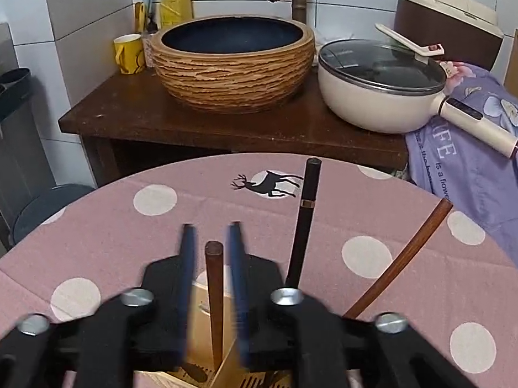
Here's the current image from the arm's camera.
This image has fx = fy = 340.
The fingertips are 0.251m off the tabletop.
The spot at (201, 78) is 0.100m above the tabletop.
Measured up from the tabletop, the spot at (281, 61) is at 0.124m.
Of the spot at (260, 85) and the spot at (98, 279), the spot at (260, 85) is higher.
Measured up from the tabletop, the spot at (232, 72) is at 0.116m.
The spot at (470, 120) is 0.089m above the tabletop.
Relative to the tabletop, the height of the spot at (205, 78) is 0.100m.
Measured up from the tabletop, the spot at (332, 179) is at 0.000m.
